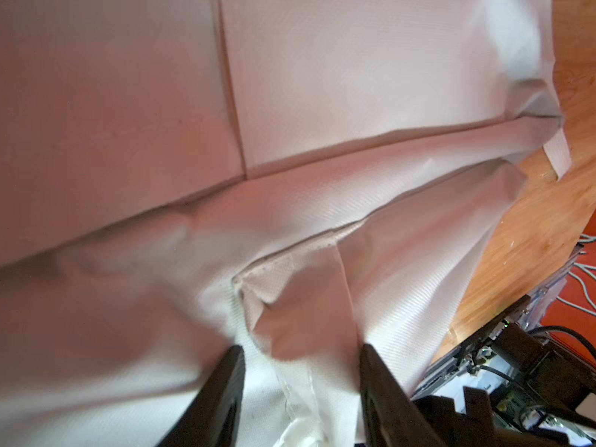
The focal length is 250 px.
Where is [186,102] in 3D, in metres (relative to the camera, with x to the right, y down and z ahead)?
(-0.030, -0.030, 0.066)

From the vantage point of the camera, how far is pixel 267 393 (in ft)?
0.376

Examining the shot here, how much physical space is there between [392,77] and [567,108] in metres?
0.306

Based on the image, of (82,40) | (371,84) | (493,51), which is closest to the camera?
(82,40)

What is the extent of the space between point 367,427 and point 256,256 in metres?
0.064

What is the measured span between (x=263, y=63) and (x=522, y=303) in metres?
0.650

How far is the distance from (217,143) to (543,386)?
0.577 m

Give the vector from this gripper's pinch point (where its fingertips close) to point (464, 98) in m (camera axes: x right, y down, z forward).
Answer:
(0.075, -0.100, 0.015)

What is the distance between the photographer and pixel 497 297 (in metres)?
0.422

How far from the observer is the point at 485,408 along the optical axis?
0.515 ft

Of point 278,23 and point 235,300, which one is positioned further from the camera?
point 235,300

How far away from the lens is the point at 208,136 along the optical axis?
0.232ft

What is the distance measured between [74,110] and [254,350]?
91 millimetres

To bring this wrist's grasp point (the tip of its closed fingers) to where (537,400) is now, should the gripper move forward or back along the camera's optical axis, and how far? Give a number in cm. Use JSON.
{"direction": "forward", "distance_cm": 30.0}

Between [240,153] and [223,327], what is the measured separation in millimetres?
58

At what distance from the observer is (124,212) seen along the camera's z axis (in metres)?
0.066

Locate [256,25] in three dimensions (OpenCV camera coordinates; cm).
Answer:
(-1.1, -5.0, 6.5)

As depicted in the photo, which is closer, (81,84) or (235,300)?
(81,84)

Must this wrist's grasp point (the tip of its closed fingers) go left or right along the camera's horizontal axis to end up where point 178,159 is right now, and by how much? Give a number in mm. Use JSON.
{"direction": "left", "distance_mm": 33}

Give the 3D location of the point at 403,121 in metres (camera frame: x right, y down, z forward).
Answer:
(0.041, -0.038, 0.097)

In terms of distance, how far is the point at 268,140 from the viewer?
0.253 ft

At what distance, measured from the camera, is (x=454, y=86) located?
0.344 ft

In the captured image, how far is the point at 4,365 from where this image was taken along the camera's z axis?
0.209ft

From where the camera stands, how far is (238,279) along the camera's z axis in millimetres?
87

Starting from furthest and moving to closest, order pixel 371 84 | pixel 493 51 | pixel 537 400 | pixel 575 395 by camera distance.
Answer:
1. pixel 537 400
2. pixel 575 395
3. pixel 493 51
4. pixel 371 84

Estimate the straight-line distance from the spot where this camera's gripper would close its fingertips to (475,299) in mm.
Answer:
390
